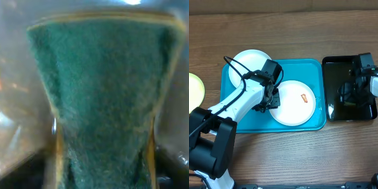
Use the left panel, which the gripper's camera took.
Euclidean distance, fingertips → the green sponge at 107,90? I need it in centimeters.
4.4
